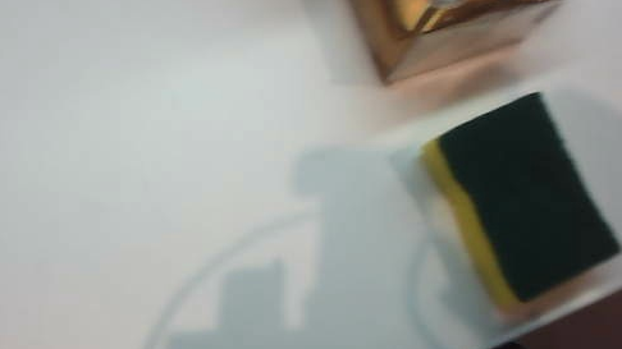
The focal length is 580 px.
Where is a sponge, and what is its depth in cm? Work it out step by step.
Pixel: (533, 226)
Endpoints: (475, 119), (561, 281)
Apparent size = √((561 - 475)² + (281 - 119)²) = 183 px
Actual size ≈ 9.9 cm
Distance = focal length · actual size / apparent size = 580 · 9.9 / 183 = 31.4 cm
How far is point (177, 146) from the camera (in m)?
0.326
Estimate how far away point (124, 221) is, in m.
0.314
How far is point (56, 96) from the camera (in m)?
0.321
